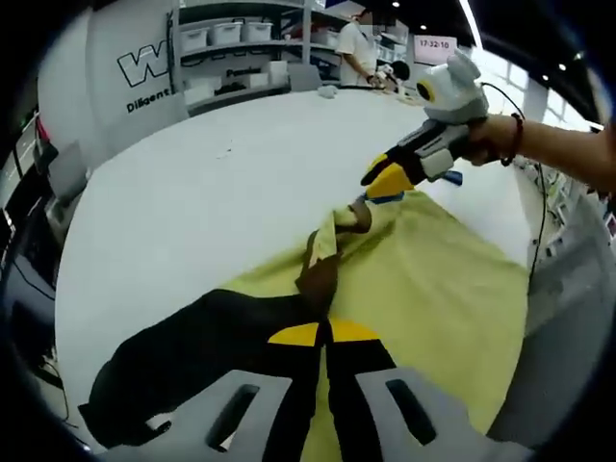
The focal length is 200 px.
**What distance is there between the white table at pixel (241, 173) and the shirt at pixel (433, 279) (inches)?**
About 12.6in

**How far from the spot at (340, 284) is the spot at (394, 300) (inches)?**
About 2.1in

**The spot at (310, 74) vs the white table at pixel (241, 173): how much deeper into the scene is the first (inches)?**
About 63.2in

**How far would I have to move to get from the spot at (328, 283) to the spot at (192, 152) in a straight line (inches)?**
About 17.6in

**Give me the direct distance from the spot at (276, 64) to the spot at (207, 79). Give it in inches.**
About 31.9in

